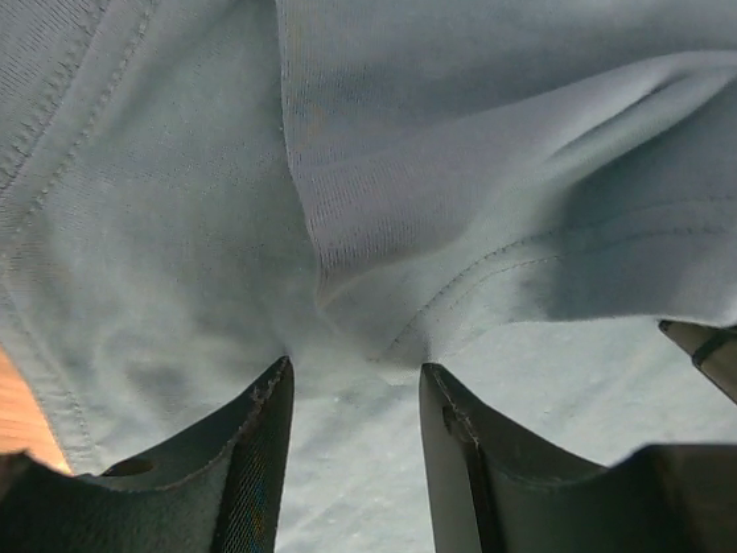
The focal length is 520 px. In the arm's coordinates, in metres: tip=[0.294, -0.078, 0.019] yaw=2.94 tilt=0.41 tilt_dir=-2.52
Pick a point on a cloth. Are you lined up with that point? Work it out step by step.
Cloth: pixel (206, 182)
Going straight down, the gripper lands at: (353, 358)
Error right in the picture ≈ -0.033 m
Error up in the picture ≈ 0.058 m
Picture right, in the arm's axes = (cos(yaw), sin(yaw)) = (cos(2.94), sin(2.94)) = (-0.980, 0.200)
Picture up, in the arm's axes = (-sin(yaw), cos(yaw)) = (-0.200, -0.980)
Move = error right * picture right + error up * picture up = -0.033 * (-0.980, 0.200) + 0.058 * (-0.200, -0.980) = (0.021, -0.063) m
New position = tip + move = (0.294, -0.078) + (0.021, -0.063) = (0.315, -0.141) m
Distance to move = sqrt(0.021^2 + (-0.063)^2) = 0.066 m
Lined up (within 0.02 m)? 0.066 >= 0.02, so no
